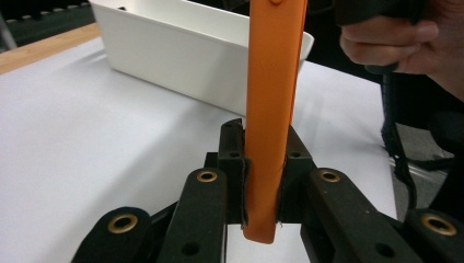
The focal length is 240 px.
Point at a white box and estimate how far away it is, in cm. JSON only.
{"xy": [176, 41], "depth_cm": 27.5}
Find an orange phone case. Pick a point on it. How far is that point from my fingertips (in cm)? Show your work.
Where the fingertips would meet: pixel (252, 147), depth ≈ 11.4 cm
Orange phone case: pixel (276, 14), depth ≈ 6.3 cm
Forward = object depth - fingertip depth = 6.3 - 11.4 = -5.1 cm
Right of the fingertips ≈ 0.2 cm
Down from the fingertips ≈ -3.9 cm
Distance = √(forward² + right² + down²) = √((-5.1)² + 0.2² + (-3.9)²) = 6.4 cm
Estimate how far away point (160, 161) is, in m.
0.243
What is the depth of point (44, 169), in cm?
21.8
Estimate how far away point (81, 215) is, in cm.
19.2
